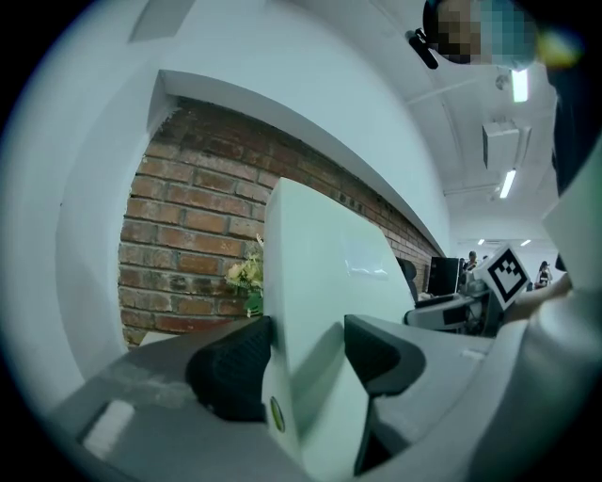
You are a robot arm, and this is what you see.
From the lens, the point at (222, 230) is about 35.8 centimeters away.
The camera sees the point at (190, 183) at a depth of 30.6 centimeters.
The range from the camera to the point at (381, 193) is 69.9 centimeters.
